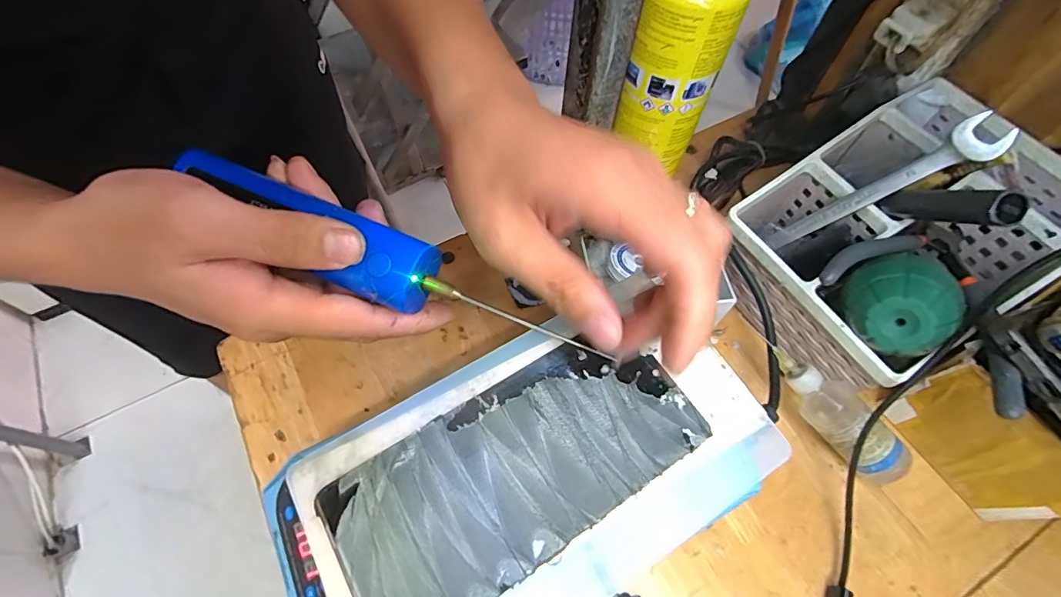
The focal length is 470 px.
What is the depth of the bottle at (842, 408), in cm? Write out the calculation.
Edges: (775, 348), (899, 477)
Actual size across the line of sight ≈ 12.0 cm
Size in pixels = √((899 - 775)² + (477 - 348)²) = 179 px
Depth = focal length × actual size / size in pixels = 470 × 12.0 / 179 = 31.5 cm
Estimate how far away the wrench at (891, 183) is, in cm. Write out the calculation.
Edges: (765, 237), (1020, 131)
Actual size across the line of sight ≈ 18.5 cm
Size in pixels = √((1020 - 765)² + (237 - 131)²) = 276 px
Depth = focal length × actual size / size in pixels = 470 × 18.5 / 276 = 31.5 cm
